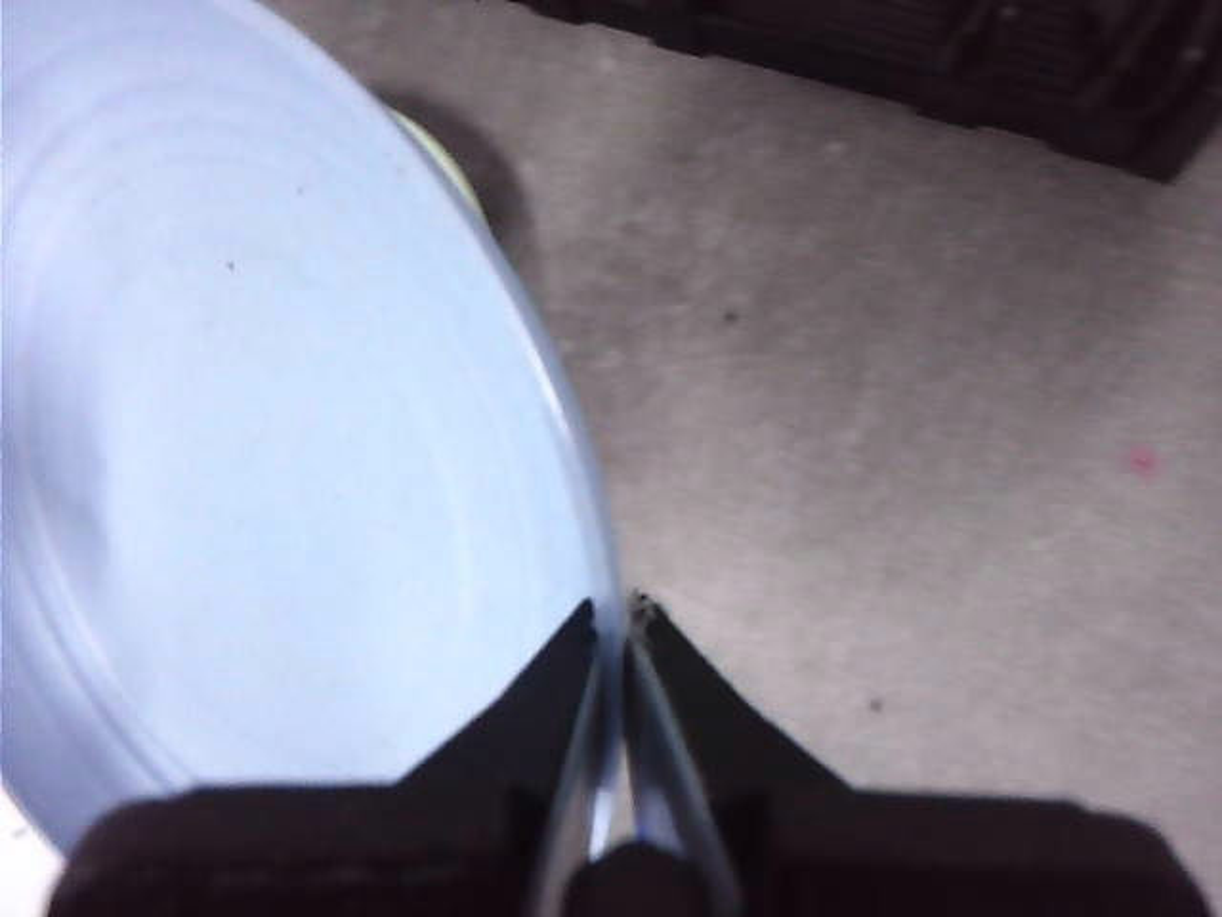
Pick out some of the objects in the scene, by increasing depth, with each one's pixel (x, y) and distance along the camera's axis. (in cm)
1. black plastic crate: [1135, 86]; 28.3 cm
2. yellow green round object: [430, 144]; 37.9 cm

